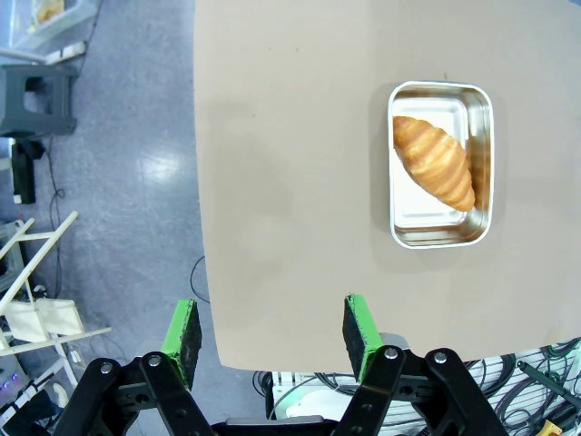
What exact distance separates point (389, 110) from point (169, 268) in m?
1.352

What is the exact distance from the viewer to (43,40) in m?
1.250

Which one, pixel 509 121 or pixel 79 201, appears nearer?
pixel 509 121

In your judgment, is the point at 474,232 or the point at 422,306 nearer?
the point at 474,232

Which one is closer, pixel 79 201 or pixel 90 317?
pixel 79 201

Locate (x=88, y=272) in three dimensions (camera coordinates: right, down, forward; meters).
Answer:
(-1.043, 0.259, 1.540)

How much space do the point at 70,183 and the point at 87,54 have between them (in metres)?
0.655

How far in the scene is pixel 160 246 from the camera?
1.449 meters

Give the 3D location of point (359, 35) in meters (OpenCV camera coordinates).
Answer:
(0.092, -0.228, 0.347)

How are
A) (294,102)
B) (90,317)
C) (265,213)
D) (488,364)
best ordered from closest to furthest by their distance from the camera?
(294,102) < (265,213) < (488,364) < (90,317)

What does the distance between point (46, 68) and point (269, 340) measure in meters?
1.466

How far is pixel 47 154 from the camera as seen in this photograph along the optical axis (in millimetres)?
1386

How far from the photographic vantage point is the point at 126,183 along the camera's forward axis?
1.385 meters

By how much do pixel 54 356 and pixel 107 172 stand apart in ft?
4.679

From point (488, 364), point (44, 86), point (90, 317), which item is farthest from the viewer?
point (90, 317)

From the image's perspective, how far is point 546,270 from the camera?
393mm

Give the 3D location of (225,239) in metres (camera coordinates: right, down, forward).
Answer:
(-0.077, 0.020, 0.432)

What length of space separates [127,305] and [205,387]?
607 mm

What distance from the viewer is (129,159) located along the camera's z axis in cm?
135.7

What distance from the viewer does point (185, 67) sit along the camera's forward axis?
123.3 centimetres

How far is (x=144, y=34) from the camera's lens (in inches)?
47.46

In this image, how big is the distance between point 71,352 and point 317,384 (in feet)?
6.261

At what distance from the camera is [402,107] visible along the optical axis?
0.364 meters
